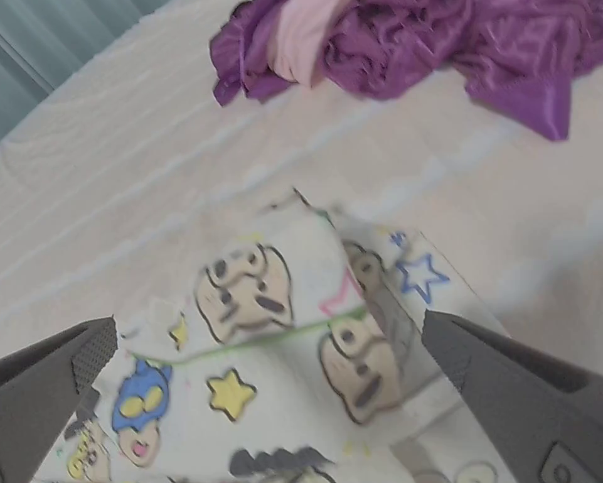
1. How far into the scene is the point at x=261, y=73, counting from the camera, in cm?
approx. 26.8 cm
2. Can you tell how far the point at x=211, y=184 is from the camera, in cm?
approx. 26.4 cm
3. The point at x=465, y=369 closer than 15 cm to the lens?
yes
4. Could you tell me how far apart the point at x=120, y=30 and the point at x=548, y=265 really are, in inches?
approx. 63.6 in
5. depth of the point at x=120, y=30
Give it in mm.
approx. 1095 mm
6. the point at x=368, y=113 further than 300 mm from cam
no
